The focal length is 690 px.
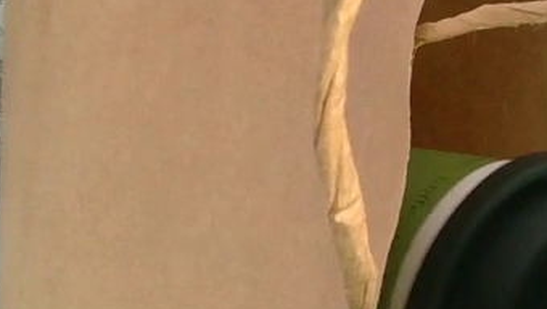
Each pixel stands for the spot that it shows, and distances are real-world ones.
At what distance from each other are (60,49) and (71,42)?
0.01 metres

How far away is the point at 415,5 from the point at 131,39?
0.500 ft

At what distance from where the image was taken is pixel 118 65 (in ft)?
0.91

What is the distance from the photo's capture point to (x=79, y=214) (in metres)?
0.29

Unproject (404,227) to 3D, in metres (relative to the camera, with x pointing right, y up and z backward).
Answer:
(0.034, -0.019, -0.175)

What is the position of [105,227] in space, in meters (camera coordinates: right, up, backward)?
(-0.063, -0.028, -0.273)

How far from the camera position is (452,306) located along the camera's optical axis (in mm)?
163

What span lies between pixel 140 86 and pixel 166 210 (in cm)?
5.1

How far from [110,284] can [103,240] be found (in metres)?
0.02

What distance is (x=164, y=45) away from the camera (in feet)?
0.81

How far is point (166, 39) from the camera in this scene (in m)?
0.25

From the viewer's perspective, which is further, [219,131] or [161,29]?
[161,29]

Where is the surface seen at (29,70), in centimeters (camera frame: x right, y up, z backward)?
(-11.6, 3.9, -36.1)

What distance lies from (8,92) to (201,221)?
0.688 feet

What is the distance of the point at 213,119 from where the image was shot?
214mm

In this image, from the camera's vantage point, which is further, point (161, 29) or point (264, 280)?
point (161, 29)

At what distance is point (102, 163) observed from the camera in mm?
280

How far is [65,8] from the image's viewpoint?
33.0 cm

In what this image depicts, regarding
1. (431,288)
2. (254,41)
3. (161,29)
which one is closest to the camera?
(431,288)

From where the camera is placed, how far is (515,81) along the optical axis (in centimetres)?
26.8

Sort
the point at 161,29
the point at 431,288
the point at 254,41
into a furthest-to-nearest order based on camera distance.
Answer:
the point at 161,29 > the point at 254,41 > the point at 431,288

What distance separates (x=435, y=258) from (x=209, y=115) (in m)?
0.09
